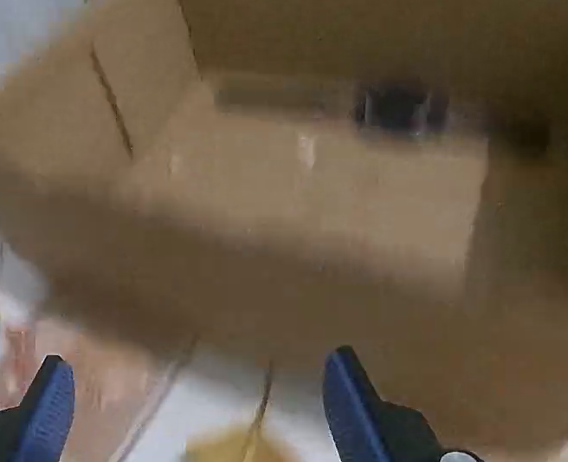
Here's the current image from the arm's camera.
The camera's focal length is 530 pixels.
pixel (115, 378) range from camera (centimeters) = 24.6
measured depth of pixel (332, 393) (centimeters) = 11.5
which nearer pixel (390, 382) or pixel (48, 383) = pixel (48, 383)
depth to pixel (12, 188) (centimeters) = 20.7
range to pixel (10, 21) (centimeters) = 136.7
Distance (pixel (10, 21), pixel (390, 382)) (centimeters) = 160.5
